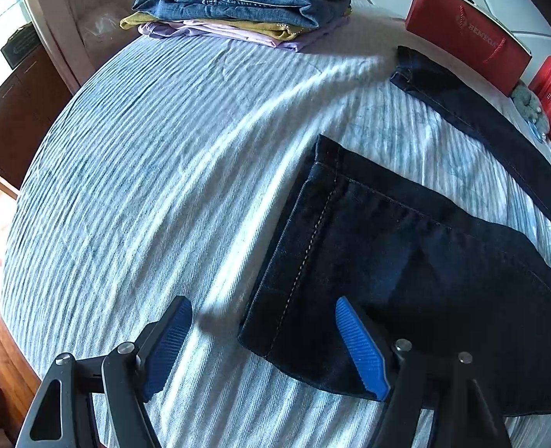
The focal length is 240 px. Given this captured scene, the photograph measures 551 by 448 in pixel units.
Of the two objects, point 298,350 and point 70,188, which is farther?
point 70,188

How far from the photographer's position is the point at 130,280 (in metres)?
0.131

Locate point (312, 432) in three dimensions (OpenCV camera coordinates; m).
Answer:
(0.024, 0.120, 0.099)

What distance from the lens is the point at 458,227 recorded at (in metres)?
0.145

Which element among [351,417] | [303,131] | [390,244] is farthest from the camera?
[303,131]

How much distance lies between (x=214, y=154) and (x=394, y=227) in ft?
0.450

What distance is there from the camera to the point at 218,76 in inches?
8.30

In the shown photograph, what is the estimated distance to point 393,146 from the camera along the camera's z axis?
0.180m

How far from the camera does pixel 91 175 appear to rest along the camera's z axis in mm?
164

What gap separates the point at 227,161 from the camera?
16.7 cm

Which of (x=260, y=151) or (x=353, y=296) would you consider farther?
(x=260, y=151)

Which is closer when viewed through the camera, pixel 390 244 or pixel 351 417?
pixel 351 417

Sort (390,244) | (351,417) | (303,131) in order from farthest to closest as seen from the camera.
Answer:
(303,131)
(390,244)
(351,417)

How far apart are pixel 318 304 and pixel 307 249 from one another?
33 millimetres

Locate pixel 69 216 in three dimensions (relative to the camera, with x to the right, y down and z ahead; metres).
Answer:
(-0.175, -0.010, 0.148)

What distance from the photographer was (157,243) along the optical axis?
0.142 m

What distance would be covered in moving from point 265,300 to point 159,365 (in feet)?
0.229

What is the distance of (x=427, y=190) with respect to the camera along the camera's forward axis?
0.160 m

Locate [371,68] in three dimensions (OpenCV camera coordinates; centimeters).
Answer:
(11.9, -19.1, 23.1)

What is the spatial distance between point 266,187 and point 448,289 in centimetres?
14.5

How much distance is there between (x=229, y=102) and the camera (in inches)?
7.62

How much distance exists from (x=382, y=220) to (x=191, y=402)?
0.541ft
